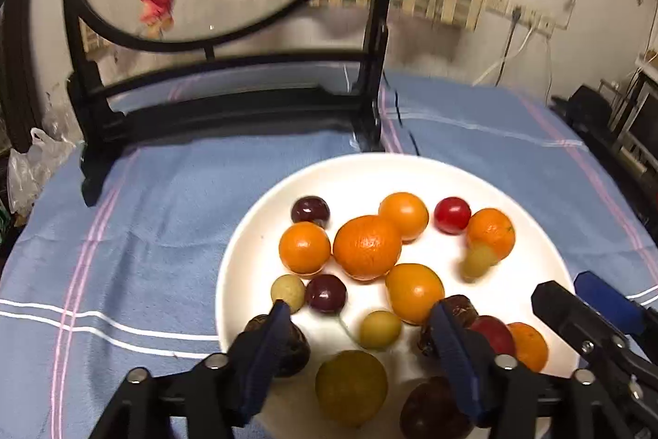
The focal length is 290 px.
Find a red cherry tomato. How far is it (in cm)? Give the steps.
Position in the image: (452, 213)
Endpoints: (444, 232), (459, 197)
Size in the image = sqrt((459 - 444)**2 + (232 - 197)**2) = 38 px
Actual size ~ 3.1 cm
Distance = focal length * actual size / size in the image = 290 * 3.1 / 38 = 23.7 cm
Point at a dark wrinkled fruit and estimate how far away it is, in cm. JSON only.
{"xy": [432, 421], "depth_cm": 11.1}
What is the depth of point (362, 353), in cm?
13.5
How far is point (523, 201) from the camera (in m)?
0.291
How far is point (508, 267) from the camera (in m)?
0.217
